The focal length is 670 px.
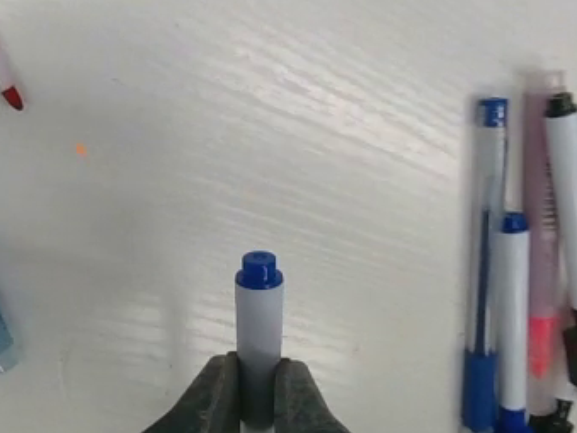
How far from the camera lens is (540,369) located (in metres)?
0.23

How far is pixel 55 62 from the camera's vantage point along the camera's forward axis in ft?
0.54

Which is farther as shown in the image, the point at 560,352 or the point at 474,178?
the point at 560,352

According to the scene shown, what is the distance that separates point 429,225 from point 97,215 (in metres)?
0.10

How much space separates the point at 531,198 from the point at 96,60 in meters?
0.14

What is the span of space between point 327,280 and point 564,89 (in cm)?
9.2

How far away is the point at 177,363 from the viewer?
0.632 ft

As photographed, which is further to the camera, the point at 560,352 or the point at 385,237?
the point at 560,352

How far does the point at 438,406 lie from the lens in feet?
0.75

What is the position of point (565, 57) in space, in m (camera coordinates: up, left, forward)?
(0.049, -0.086, 0.214)

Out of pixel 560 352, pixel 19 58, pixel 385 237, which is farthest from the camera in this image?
pixel 560 352

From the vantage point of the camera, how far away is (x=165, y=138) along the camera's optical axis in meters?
0.18

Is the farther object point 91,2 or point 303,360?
point 303,360

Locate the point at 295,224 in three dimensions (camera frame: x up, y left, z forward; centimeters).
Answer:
(-0.3, -0.2, 19.5)

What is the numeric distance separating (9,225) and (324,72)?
92mm

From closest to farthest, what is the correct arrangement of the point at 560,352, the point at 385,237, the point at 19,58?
the point at 19,58 < the point at 385,237 < the point at 560,352

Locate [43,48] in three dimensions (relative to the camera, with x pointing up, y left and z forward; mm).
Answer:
(39, 58, 163)

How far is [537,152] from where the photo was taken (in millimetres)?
211

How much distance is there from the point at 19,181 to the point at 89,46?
0.04m

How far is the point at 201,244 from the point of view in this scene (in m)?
0.19

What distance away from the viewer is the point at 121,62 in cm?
17.0

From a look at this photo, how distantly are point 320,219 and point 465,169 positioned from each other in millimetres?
50

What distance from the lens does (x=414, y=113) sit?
0.658ft
